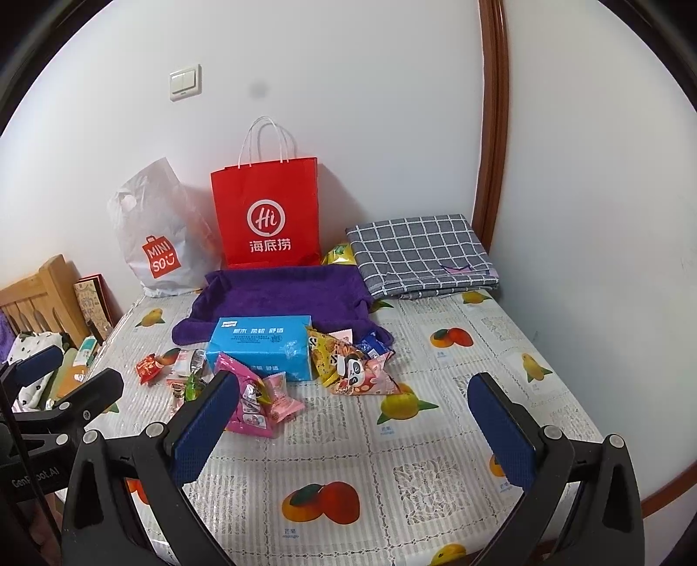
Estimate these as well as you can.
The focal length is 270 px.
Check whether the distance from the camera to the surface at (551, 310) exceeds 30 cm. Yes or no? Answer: yes
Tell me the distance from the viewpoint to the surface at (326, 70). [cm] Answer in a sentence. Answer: From the lens, the surface at (326, 70) is about 45.8 cm away.
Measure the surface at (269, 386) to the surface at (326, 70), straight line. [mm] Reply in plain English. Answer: Straight-line distance, the surface at (269, 386) to the surface at (326, 70): 661 mm.
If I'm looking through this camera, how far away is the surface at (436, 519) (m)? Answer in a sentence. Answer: From the viewpoint of this photo, the surface at (436, 519) is 0.203 m away.
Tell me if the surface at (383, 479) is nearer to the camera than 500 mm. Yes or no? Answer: yes
